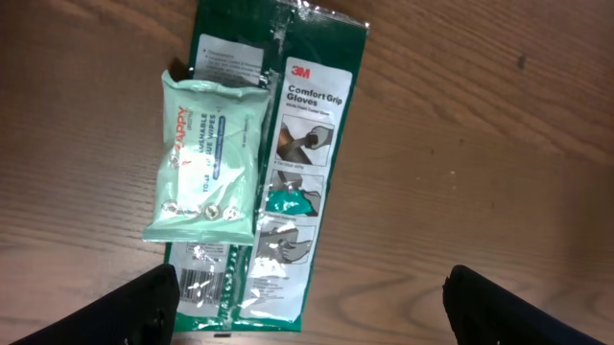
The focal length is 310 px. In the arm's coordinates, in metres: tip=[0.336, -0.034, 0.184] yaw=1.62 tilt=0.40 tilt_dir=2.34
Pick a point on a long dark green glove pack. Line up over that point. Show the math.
Long dark green glove pack: pixel (280, 46)
Going straight down, the gripper lands at: (247, 177)
Offset right in the picture ≈ 0.031 m
Offset up in the picture ≈ 0.103 m
Picture right, in the arm's axes = (cos(yaw), sin(yaw)) = (cos(1.62), sin(1.62)) = (-0.049, 0.999)
Picture up, in the arm's axes = (-sin(yaw), cos(yaw)) = (-0.999, -0.049)
Move = offset right * picture right + offset up * picture up = 0.031 * (-0.049, 0.999) + 0.103 * (-0.999, -0.049) = (-0.104, 0.026) m
New position = tip + move = (0.336, -0.034) + (-0.104, 0.026) = (0.232, -0.008) m
Distance to move = sqrt((-0.104)^2 + 0.026^2) = 0.107 m
Already lined up (within 0.02 m)? 0.107 >= 0.02, so no
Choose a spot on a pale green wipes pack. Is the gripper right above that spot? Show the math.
Pale green wipes pack: pixel (214, 113)
Going straight down, the gripper lands at: (247, 177)
Offset right in the picture ≈ -0.023 m
Offset up in the picture ≈ 0.049 m
Picture right, in the arm's axes = (cos(yaw), sin(yaw)) = (cos(1.62), sin(1.62)) = (-0.049, 0.999)
Picture up, in the arm's axes = (-sin(yaw), cos(yaw)) = (-0.999, -0.049)
Move = offset right * picture right + offset up * picture up = -0.023 * (-0.049, 0.999) + 0.049 * (-0.999, -0.049) = (-0.048, -0.025) m
New position = tip + move = (0.336, -0.034) + (-0.048, -0.025) = (0.288, -0.059) m
Distance to move = sqrt((-0.048)^2 + (-0.025)^2) = 0.054 m
Lined up (within 0.02 m)? 0.054 >= 0.02, so no
